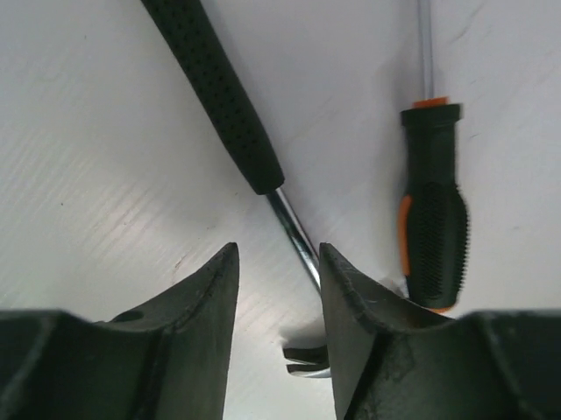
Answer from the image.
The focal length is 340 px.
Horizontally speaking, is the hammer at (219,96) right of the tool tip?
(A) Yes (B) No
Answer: B
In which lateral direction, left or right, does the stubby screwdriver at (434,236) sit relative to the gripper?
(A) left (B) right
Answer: B
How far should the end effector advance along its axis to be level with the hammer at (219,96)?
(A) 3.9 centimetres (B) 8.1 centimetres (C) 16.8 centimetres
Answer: A
